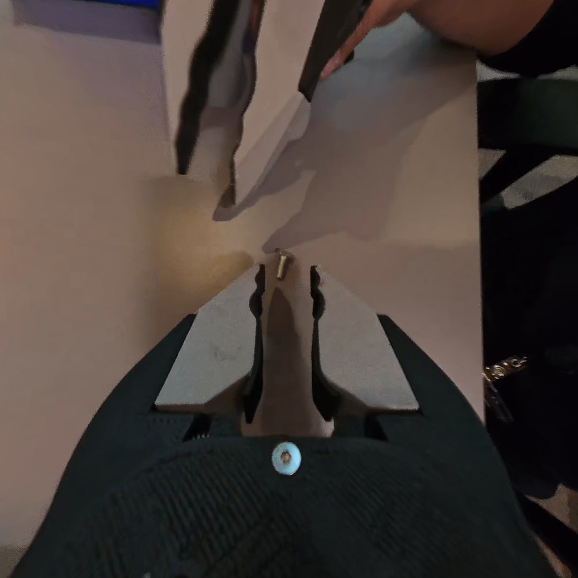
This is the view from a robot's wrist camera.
Relative to the camera, the spot at (x=327, y=442) sits at a depth of 5 cm.
Straight-line distance, the spot at (x=475, y=198) to the spot at (x=327, y=442): 23 cm.
The spot at (x=209, y=414) appears at a camera distance of 6 cm.
Between the spot at (x=167, y=196) and the spot at (x=442, y=41), the one that lies farther from the camera is the spot at (x=442, y=41).
In camera coordinates, the spot at (x=370, y=71) has a depth of 21 cm.
The picture puts the spot at (x=79, y=306) at a depth of 17 cm.
Measured from the camera, the spot at (x=475, y=198) is 20 cm away.
